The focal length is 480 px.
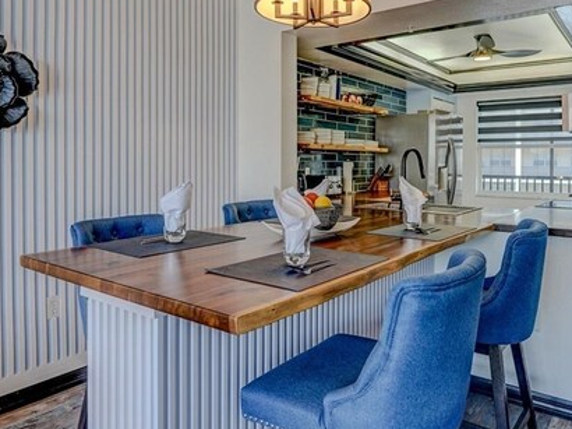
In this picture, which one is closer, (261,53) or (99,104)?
(99,104)

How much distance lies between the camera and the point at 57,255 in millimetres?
1649

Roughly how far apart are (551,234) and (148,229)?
1.98 meters

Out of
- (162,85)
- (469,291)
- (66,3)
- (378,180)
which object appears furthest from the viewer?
(378,180)

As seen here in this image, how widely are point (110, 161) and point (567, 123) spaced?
9.61 feet

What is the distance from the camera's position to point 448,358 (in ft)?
3.61

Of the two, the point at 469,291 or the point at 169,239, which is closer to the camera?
the point at 469,291

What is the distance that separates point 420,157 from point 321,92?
64.8 inches

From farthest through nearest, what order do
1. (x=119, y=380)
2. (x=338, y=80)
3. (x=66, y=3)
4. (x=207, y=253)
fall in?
(x=338, y=80) → (x=66, y=3) → (x=207, y=253) → (x=119, y=380)

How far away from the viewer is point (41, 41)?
260 centimetres

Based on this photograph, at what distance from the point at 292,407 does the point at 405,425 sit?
0.96 feet

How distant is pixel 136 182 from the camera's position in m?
3.09

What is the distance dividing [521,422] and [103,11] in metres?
3.03

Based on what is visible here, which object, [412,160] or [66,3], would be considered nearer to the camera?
[66,3]

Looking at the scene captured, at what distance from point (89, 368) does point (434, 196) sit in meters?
4.54

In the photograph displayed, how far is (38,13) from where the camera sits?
2581 millimetres

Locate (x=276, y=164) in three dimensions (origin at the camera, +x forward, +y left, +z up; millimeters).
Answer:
(3525, 63, 373)

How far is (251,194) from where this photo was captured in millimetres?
3695

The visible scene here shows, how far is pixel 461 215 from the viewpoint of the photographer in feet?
8.69

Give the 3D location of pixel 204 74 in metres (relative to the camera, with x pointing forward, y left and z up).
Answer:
(3.44, 0.58, 1.00)

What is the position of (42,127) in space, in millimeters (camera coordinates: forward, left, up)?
(2641, 1304, 470)

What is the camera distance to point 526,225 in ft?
6.09

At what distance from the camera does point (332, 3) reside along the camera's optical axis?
199cm
